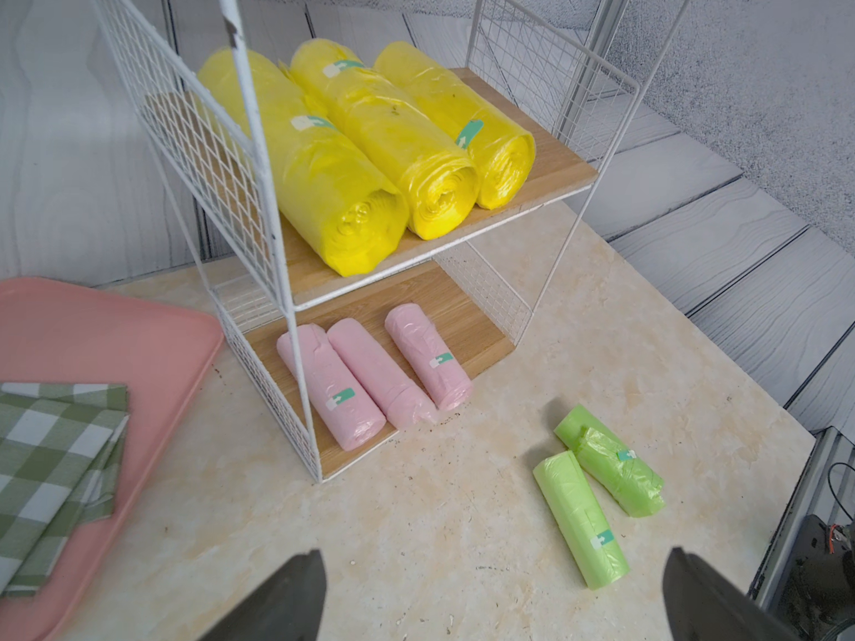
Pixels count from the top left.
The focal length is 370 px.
Prompt: To bring the camera into contact with one of the green roll located at (557, 473) or the floor yellow roll located at (498, 144), which needs less travel?
Response: The floor yellow roll.

Prompt: If a sensor reports each object's distance from the lens in meters, which reading would be lower, the floor yellow roll located at (498, 144) or the green roll located at (557, 473)?
Response: The floor yellow roll.

